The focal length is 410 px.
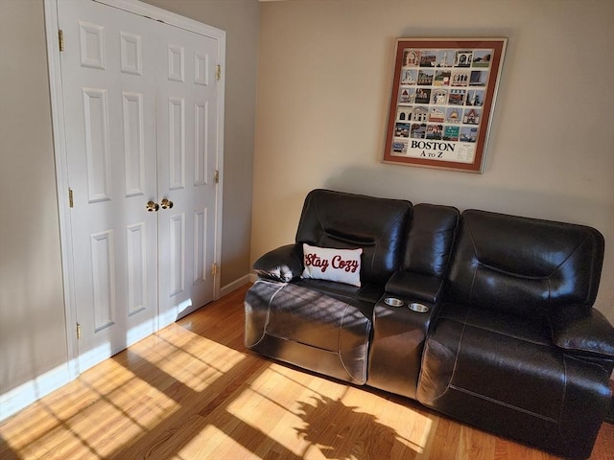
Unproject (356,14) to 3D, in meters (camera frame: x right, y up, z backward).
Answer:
(0.36, 1.56, -2.96)

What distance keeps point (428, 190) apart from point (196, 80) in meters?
1.79

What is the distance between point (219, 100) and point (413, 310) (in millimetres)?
2011

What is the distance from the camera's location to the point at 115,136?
7.54 ft

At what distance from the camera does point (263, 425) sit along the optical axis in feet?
6.68

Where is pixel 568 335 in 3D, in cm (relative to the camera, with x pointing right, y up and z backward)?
(126, -51, -196)

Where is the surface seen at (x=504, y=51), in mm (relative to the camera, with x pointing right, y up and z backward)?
(1242, 1127, -2566)

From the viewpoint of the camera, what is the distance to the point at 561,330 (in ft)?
6.64

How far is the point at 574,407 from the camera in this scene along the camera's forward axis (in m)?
1.89

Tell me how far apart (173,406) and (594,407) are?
2033mm

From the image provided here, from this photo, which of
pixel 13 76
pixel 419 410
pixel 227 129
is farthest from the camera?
pixel 227 129

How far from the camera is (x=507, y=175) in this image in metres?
2.72

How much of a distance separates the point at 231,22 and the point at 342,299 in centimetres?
215

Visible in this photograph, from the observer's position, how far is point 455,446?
2.01m

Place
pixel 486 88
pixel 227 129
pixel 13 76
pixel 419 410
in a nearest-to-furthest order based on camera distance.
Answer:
pixel 13 76
pixel 419 410
pixel 486 88
pixel 227 129

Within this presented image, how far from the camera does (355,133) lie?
10.3ft

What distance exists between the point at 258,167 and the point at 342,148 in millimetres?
791

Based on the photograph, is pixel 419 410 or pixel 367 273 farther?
pixel 367 273

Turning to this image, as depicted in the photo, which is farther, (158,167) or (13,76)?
(158,167)

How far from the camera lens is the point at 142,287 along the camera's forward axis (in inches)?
105

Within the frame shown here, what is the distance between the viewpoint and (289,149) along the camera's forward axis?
3402 mm

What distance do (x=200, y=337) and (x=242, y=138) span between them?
1600 millimetres
